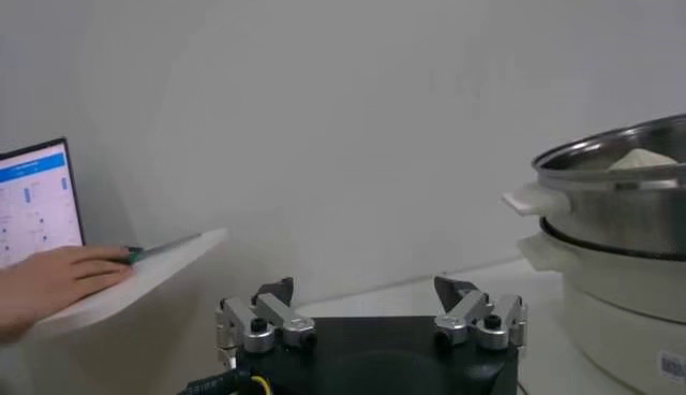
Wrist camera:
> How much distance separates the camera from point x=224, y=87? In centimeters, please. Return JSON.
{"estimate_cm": 70.1}
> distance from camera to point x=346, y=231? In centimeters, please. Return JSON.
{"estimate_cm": 71.5}
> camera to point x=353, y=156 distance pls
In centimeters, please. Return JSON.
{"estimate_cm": 69.0}
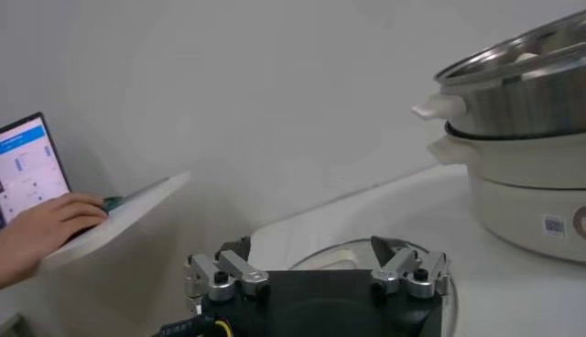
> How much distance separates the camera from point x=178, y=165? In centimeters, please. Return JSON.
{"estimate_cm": 75.5}
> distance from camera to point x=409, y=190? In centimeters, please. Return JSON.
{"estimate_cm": 62.5}
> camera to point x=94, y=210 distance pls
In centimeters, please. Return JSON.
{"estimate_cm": 45.0}
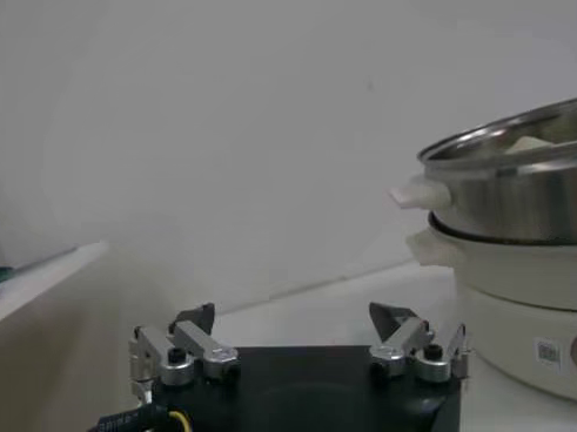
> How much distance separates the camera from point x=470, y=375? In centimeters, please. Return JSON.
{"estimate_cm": 39.2}
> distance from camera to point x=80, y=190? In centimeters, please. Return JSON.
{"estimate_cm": 71.4}
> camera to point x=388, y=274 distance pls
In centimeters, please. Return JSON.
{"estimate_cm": 69.3}
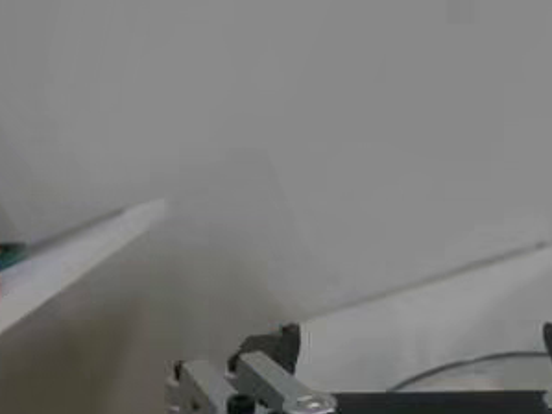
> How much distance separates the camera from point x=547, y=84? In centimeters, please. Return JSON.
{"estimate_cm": 62.9}
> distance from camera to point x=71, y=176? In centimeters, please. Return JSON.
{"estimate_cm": 81.7}
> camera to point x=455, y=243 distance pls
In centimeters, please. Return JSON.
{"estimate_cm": 70.3}
